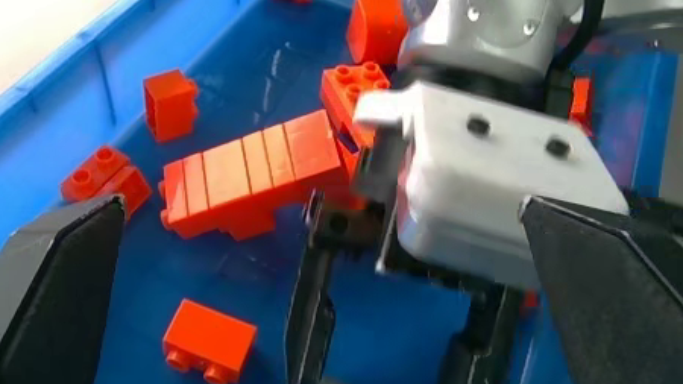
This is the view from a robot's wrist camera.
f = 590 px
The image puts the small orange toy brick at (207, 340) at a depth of 0.197 m.
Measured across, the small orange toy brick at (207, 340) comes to 0.028 m.
